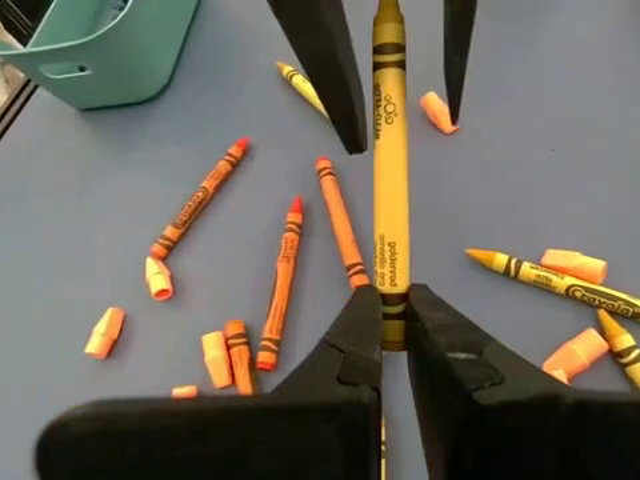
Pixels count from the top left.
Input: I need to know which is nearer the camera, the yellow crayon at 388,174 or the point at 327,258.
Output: the yellow crayon at 388,174
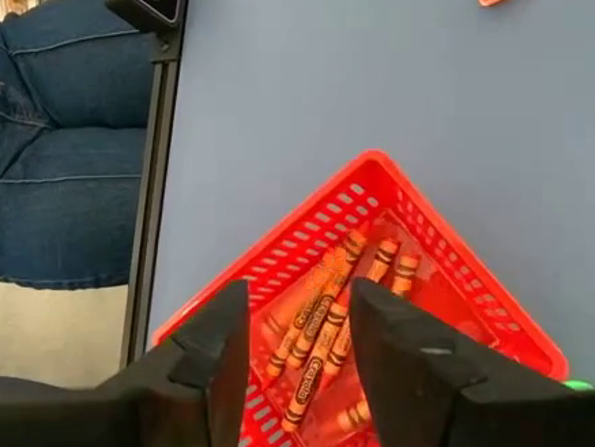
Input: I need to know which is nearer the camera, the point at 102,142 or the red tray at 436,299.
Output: the red tray at 436,299
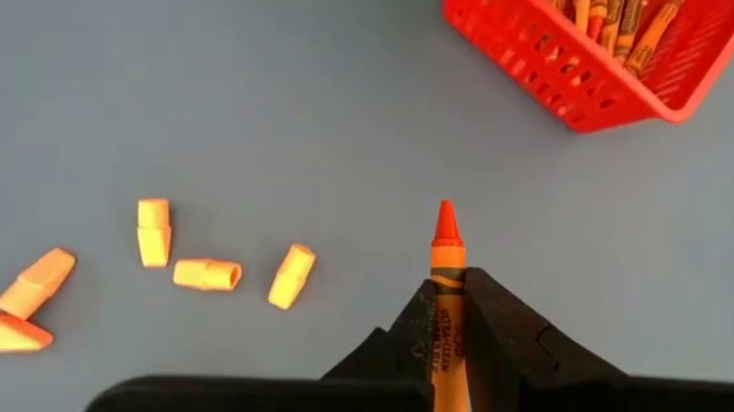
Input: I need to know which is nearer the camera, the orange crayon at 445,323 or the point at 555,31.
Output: the orange crayon at 445,323
